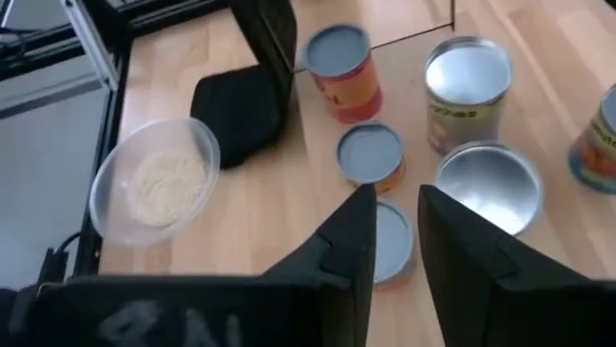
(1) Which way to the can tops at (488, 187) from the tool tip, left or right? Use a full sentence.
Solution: Compared with the jaws, the can tops at (488, 187) is off to the right.
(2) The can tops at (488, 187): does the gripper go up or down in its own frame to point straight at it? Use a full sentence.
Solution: For pointing at the can tops at (488, 187), the required vertical shift in the tool frame is down.
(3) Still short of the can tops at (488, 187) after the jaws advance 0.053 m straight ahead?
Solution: Yes.
